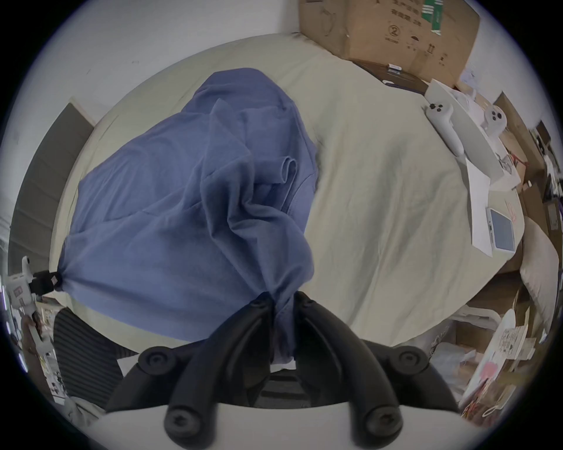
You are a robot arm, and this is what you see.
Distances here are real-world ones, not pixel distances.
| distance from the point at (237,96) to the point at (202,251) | 9 inches |
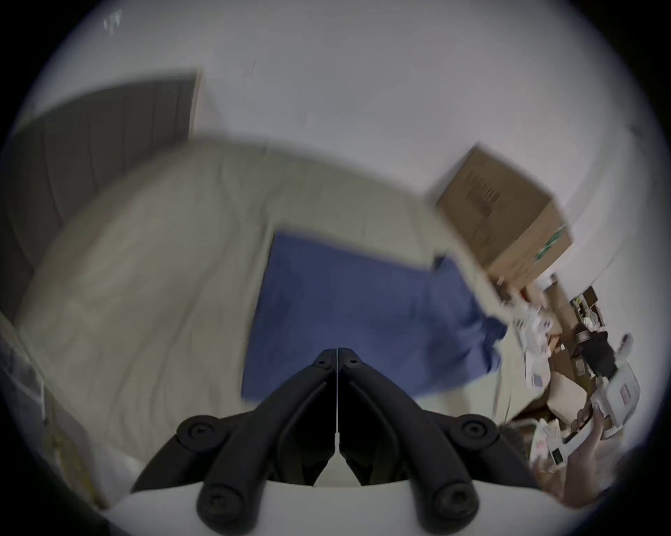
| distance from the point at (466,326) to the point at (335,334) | 14 inches |
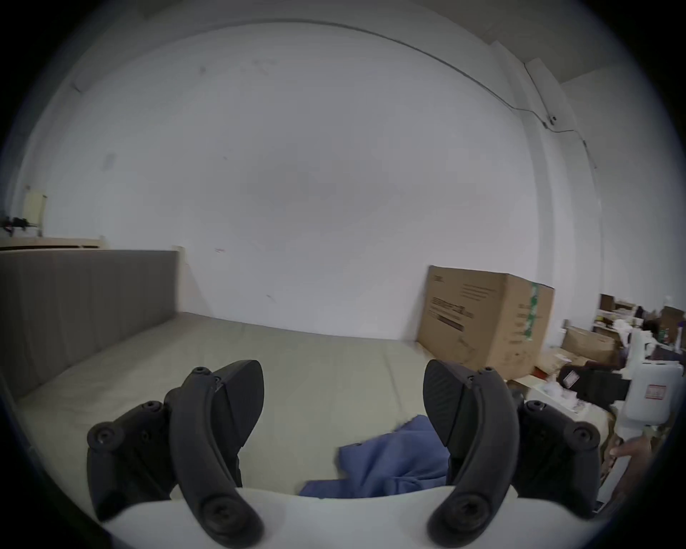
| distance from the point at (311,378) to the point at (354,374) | 7 inches |
